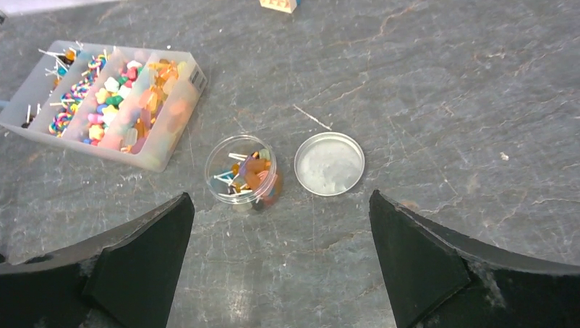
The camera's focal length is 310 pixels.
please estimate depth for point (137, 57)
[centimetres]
About 49.6 centimetres from the camera.
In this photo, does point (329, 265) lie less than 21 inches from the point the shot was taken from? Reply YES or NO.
YES
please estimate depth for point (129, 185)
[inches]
It's 17.2 inches away.
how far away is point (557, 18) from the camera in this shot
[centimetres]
I'd say 41.8 centimetres.
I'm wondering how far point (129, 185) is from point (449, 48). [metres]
It's about 0.484 metres.
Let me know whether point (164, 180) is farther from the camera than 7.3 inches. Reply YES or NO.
YES
